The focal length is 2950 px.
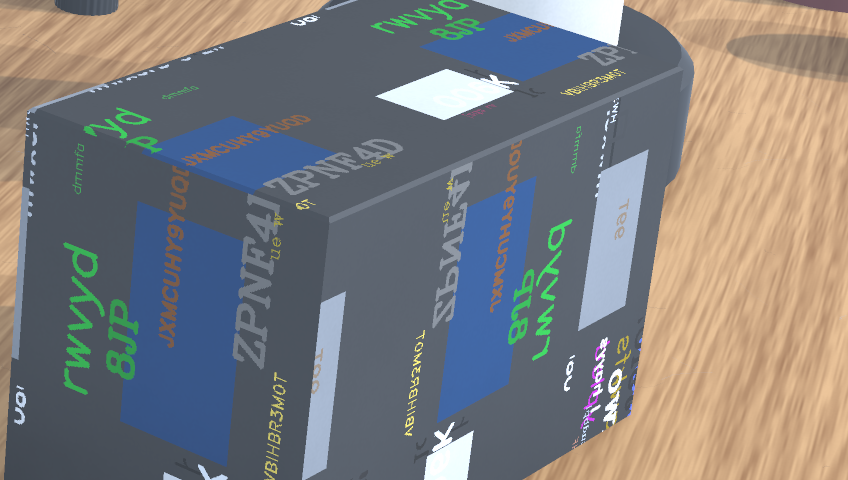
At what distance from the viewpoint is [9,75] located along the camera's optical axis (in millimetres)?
818

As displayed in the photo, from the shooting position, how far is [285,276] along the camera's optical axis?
53.7cm

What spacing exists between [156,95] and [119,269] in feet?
0.124

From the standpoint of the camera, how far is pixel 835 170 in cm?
82.2

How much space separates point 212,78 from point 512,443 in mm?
100

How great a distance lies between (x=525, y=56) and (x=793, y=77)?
0.284 metres

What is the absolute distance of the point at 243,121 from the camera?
56.9cm

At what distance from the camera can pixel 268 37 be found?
2.020 feet

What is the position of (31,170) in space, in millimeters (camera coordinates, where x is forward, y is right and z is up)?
(567, -75, 13)

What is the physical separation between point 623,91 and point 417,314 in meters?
0.076

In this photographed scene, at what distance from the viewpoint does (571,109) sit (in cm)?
59.6

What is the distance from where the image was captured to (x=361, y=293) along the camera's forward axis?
0.545 m

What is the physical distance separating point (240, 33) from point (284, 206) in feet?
1.131

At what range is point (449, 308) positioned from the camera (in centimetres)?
57.5

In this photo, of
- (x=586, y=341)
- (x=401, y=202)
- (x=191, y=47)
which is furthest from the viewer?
(x=191, y=47)

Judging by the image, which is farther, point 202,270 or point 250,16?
point 250,16

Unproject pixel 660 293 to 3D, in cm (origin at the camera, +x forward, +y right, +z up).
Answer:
(72.8, 5.8, -1.3)

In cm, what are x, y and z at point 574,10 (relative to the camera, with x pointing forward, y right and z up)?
(76.3, 3.9, 5.9)

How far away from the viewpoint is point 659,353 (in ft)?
2.279

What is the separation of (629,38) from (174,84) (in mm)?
239

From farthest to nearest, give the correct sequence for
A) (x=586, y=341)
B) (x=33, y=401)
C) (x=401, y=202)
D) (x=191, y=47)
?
(x=191, y=47) → (x=586, y=341) → (x=33, y=401) → (x=401, y=202)

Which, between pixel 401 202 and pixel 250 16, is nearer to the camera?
pixel 401 202
